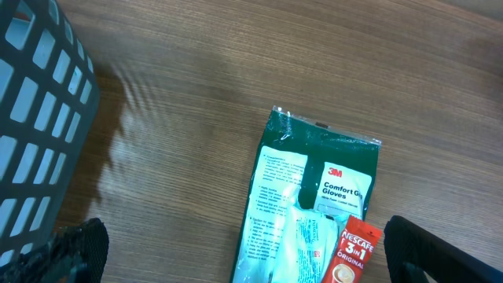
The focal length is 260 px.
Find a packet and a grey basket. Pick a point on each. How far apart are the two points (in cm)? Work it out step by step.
Packet: pixel (360, 236), depth ≈ 23.2 cm
Grey basket: pixel (49, 91), depth ≈ 17.6 cm
Offset across the image ≈ 26.9 cm
Depth offset = 23.2 − 17.6 = 5.6 cm
Straight-line distance = √(offset across the image² + depth offset²) = √(26.9² + 5.6²) = 27.5 cm
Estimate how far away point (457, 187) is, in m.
0.32
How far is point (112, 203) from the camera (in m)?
0.26
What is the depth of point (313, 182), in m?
0.28
